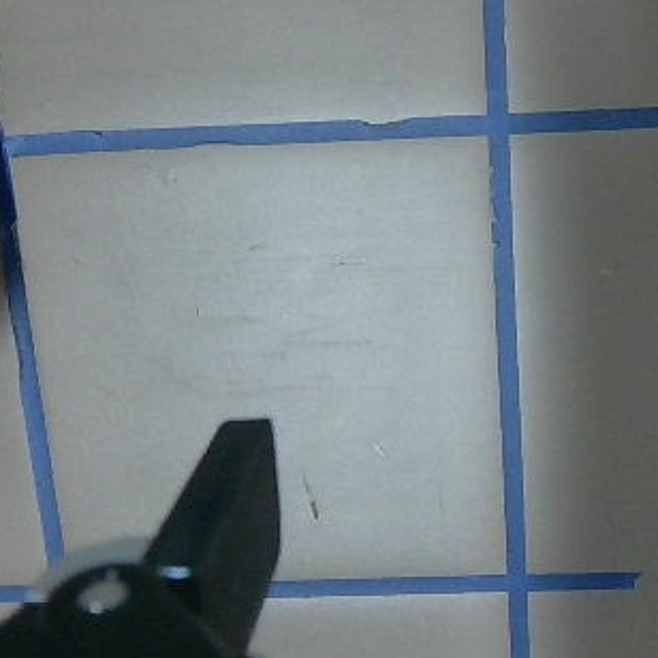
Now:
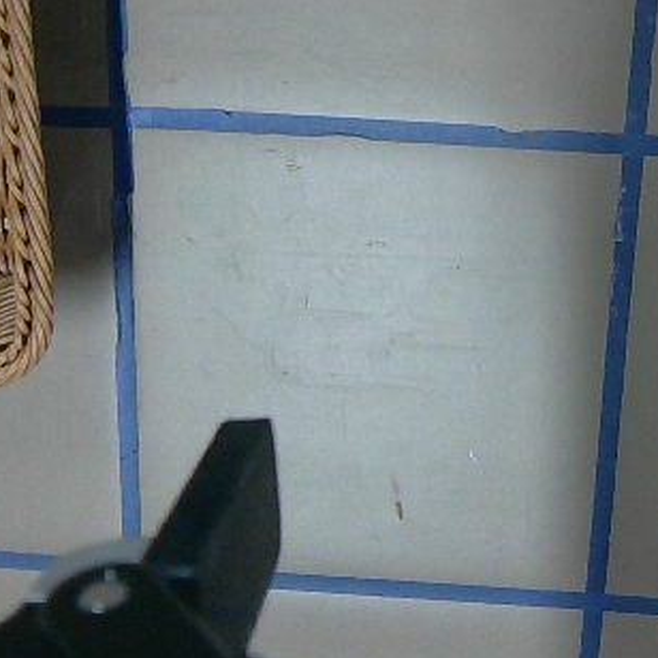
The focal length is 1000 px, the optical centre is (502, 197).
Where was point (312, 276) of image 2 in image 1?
[200, 285]
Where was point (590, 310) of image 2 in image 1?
[476, 293]
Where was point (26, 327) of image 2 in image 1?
out of view
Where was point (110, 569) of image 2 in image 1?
on the gripper
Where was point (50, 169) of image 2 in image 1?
out of view
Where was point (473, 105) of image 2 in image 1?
[335, 101]
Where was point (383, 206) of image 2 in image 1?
[260, 209]
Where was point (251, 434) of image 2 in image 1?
on the gripper
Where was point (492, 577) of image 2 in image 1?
[413, 568]
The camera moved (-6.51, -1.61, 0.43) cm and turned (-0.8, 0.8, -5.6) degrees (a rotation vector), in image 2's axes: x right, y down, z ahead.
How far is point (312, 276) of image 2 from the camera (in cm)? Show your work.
Match in image 1: (200, 285)
Lens distortion: small
Without the rotation = (200, 285) rotated by (0.8, -0.8, 5.6) degrees = (179, 241)
Disparity in x = 179 − 312 = -133 px
Pixels from centre = 179 − 502 = -323 px
Depth = (focal length × move right − pixels from centre × move ahead) / disparity = (1000 × (-6.51) − (-323) × 0.43) / (-133) = (-6510 − (-138.89)) / (-133) = -6371.11 / (-133) = 47.9 cm
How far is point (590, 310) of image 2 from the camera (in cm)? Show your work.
Match in image 1: (476, 293)
Lens distortion: small
Without the rotation = (476, 293) rotated by (0.8, -0.8, 5.6) degrees = (454, 275)
Disparity in x = 454 − 590 = -136 px
Pixels from centre = 454 − 502 = -48 px
Depth = (focal length × move right − pixels from centre × move ahead) / disparity = (1000 × (-6.51) − (-48) × 0.43) / (-136) = (-6510 − (-20.64)) / (-136) = -6489.36 / (-136) = 47.7 cm
